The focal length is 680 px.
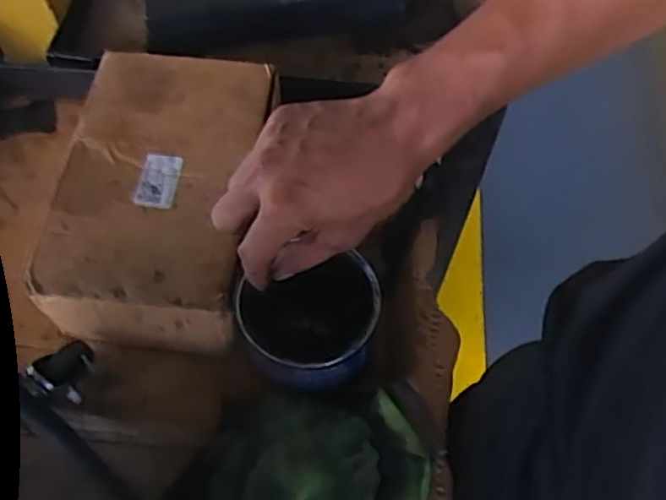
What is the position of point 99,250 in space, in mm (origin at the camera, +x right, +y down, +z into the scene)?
(-181, 0, 525)

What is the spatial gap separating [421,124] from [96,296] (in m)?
0.274

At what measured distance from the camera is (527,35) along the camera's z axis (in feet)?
1.229

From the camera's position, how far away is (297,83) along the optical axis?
2.178 ft

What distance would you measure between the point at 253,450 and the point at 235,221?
18.5cm

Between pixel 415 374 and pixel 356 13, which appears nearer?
pixel 415 374

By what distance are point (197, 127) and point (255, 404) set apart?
0.237 meters

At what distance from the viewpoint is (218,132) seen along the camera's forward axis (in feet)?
1.884

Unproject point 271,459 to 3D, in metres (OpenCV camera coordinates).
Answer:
(-0.044, 0.152, 0.491)

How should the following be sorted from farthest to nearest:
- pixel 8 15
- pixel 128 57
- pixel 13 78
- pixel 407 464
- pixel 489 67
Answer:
pixel 8 15
pixel 13 78
pixel 128 57
pixel 407 464
pixel 489 67

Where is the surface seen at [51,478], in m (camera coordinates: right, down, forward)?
(-0.213, 0.172, 0.510)

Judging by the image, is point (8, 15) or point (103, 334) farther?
point (8, 15)

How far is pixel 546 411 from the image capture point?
1.246 feet

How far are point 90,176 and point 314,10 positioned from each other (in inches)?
11.66

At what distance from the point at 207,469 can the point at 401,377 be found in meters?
0.159

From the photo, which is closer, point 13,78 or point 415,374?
point 415,374

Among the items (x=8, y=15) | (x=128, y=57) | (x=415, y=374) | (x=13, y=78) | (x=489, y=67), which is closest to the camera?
(x=489, y=67)

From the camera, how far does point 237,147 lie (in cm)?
57.1

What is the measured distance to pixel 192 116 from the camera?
1.904 feet

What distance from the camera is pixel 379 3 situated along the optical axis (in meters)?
0.725

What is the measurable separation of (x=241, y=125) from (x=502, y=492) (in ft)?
1.170

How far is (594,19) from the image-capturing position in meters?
0.369

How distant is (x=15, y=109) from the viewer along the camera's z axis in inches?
27.12
